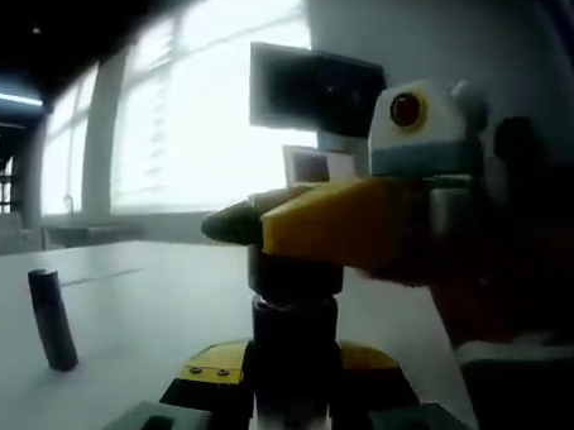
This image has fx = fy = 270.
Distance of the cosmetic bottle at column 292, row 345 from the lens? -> 88 mm
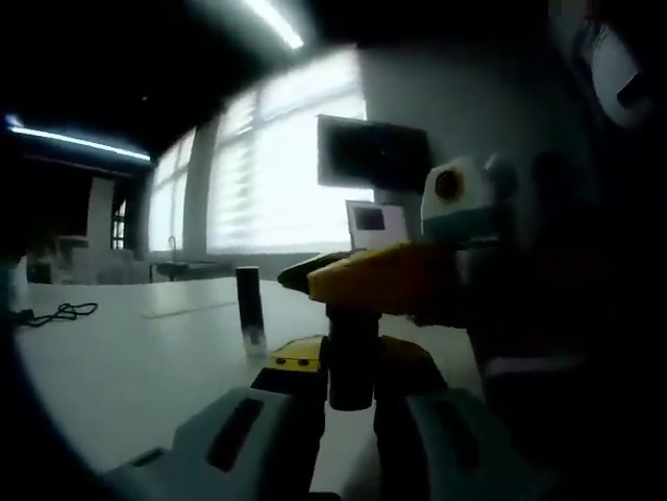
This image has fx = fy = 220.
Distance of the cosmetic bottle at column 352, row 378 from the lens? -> 94 mm
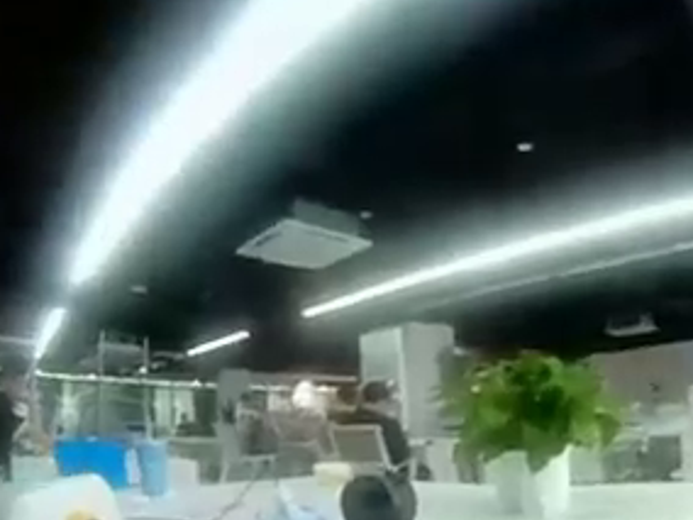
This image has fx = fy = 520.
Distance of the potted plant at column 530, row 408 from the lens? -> 815 mm
